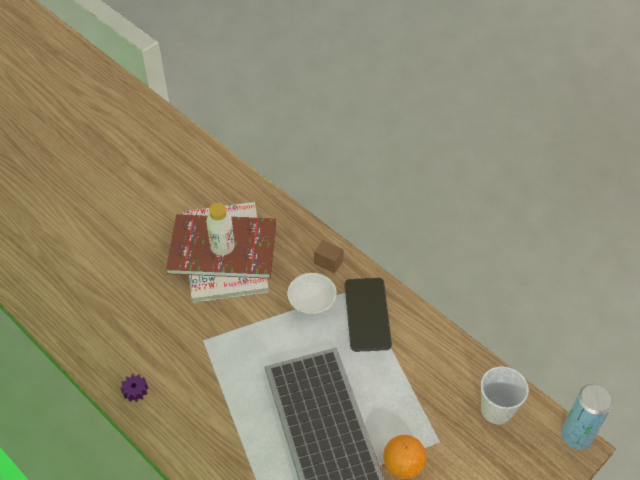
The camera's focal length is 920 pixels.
### depth from camera for the book at pixel (236, 263)
168 centimetres

### What's the as-the-crow-flies distance from the book at pixel (236, 263) to the cup at pixel (502, 394)?
53 centimetres

### What's the distance to the block at pixel (328, 256) from the camera position?
168 centimetres

### camera distance: the phone at pixel (367, 315) less than the point at (388, 258)?
yes

### Camera-to-point at (392, 458) range?
143 centimetres

### I'd like the distance from the camera to the cup at pixel (502, 394).
154 centimetres

### Tell me if the point at (390, 263) is farther away than the point at (182, 211).
yes

### So how far away from us is the point at (161, 317) in this picture?
164 centimetres

